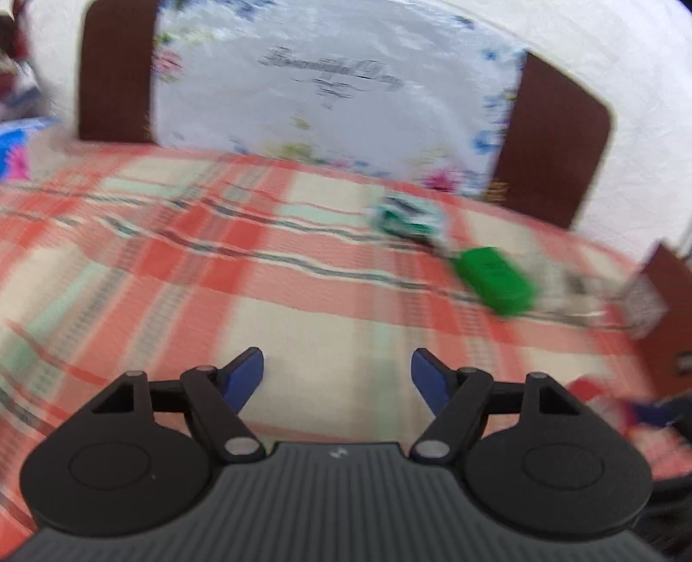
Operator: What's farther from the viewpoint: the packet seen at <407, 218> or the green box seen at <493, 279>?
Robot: The packet is further.
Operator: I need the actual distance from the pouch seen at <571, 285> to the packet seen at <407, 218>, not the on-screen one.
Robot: approx 172 mm
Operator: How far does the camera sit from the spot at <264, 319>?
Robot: It's 176 mm away.
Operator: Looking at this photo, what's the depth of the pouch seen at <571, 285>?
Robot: Roughly 243 mm from the viewpoint.
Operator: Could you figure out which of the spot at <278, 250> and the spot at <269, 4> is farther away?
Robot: The more distant is the spot at <269, 4>.
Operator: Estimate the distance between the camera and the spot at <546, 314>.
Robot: Somewhere near 237 mm.
